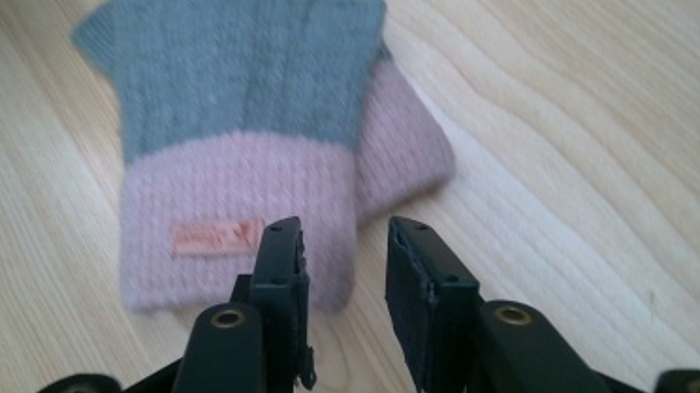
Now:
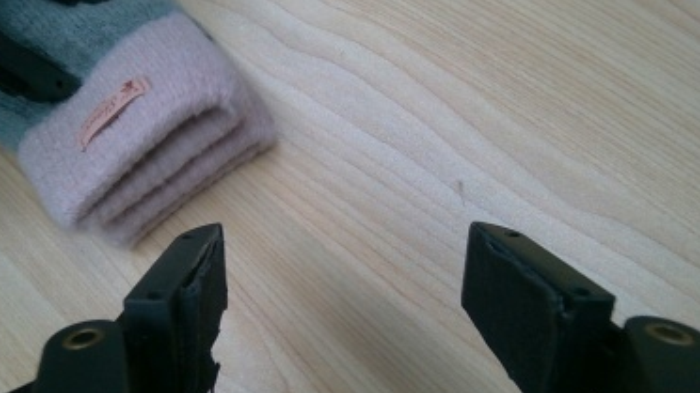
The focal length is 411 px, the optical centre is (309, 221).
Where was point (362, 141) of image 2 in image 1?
[544, 220]
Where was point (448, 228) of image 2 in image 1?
[631, 345]
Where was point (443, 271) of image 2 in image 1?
hidden
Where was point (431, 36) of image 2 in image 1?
[646, 116]
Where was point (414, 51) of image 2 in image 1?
[623, 129]
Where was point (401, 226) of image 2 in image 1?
[573, 327]
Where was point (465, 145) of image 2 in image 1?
[666, 252]
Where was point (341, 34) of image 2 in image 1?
[540, 91]
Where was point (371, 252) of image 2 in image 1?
hidden
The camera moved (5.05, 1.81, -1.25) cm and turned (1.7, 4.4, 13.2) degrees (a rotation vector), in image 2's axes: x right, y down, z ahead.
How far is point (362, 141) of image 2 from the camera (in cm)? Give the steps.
In image 1: (544, 220)
Lens distortion: small
With the camera's turn undone = (544, 220) rotated by (-1.7, -4.4, -13.2) degrees = (499, 184)
Shift in x = 499 − 362 = 137 px
Pixels from centre = 499 − 309 = 190 px
Depth = (focal length × move right − pixels from centre × move ahead) / shift = (411 × 5.05 − 190 × (-1.25)) / 137 = (2075.55 − (-237.5)) / 137 = 2313.05 / 137 = 16.9 cm
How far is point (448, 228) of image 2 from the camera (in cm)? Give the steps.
In image 1: (631, 345)
Lens distortion: small
With the camera's turn undone = (631, 345) rotated by (-1.7, -4.4, -13.2) degrees = (605, 281)
Shift in x = 605 − 448 = 157 px
Pixels from centre = 605 − 309 = 296 px
Depth = (focal length × move right − pixels from centre × move ahead) / shift = (411 × 5.05 − 296 × (-1.25)) / 157 = (2075.55 − (-370)) / 157 = 2445.55 / 157 = 15.6 cm
